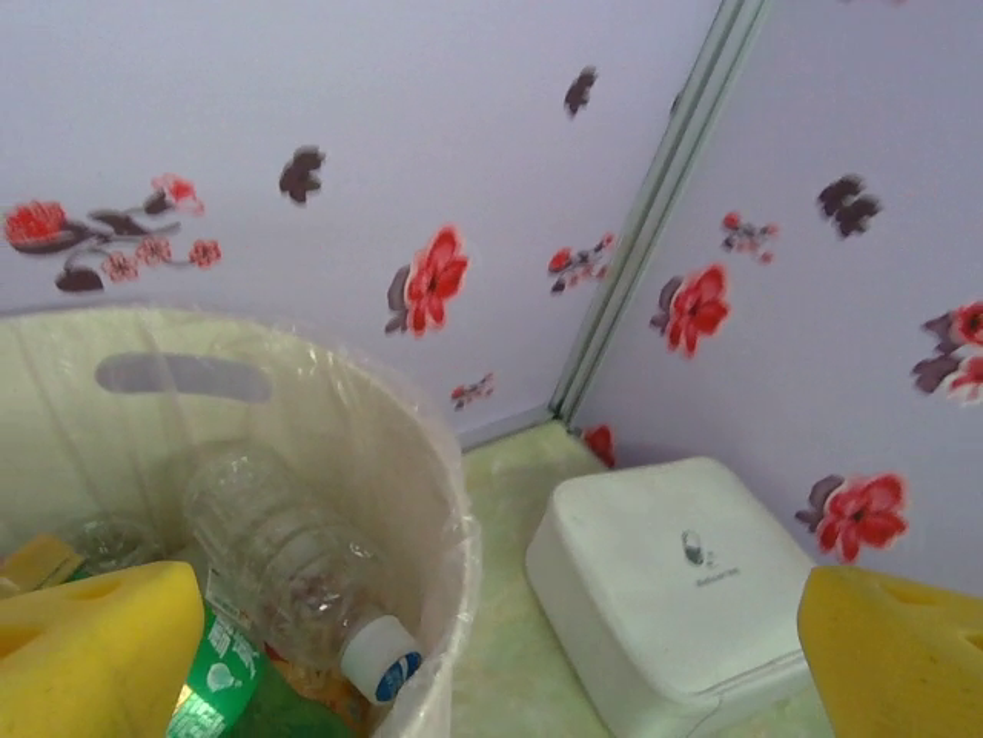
Q1. From what the wrist cam shows, up or down to be dead-on the green bottle at (231, 684)?
[A] down
[B] up
A1. A

Q2. Sideways move to line up with the green bottle at (231, 684), please.
[A] right by 98 mm
[B] left by 98 mm
A2. B

Q3. Distance from the jaw tips to the green bottle at (231, 684) along the approach axis?
[A] 133 mm
[B] 65 mm
[C] 31 mm
[D] 15 mm
A3. B

